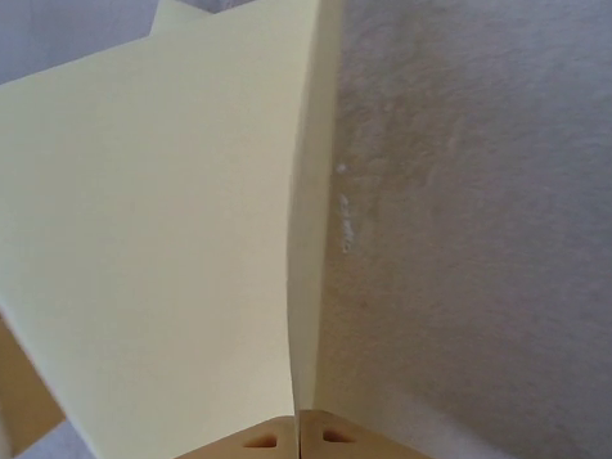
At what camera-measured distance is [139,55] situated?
13.4 centimetres

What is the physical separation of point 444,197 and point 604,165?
0.027 m

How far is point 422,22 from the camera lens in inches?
3.61

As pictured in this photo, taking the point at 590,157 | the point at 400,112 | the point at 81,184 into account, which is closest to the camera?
the point at 590,157

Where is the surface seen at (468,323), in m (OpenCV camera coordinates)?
(0.030, 0.017, 0.092)

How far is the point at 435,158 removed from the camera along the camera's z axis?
93 mm

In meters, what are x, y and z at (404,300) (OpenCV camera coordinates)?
(0.020, 0.014, 0.102)

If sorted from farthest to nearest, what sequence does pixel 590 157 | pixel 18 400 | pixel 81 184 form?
pixel 81 184, pixel 18 400, pixel 590 157

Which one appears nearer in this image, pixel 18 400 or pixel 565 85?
pixel 565 85

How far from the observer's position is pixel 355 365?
0.114 m

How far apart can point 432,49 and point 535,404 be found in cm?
6.4

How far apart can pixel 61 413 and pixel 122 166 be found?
6.6 centimetres

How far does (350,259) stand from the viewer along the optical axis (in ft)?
0.365

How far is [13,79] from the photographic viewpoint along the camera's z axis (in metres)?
0.272

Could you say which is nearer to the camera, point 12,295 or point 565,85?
point 565,85

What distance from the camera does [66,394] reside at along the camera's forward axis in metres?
0.137

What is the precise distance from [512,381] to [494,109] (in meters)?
0.046

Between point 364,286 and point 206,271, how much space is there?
0.045m

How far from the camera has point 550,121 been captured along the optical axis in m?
0.078

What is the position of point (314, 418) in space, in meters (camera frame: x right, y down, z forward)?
(0.001, 0.033, 0.086)

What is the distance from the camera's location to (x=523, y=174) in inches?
3.22

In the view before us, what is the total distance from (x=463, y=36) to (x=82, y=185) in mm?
105
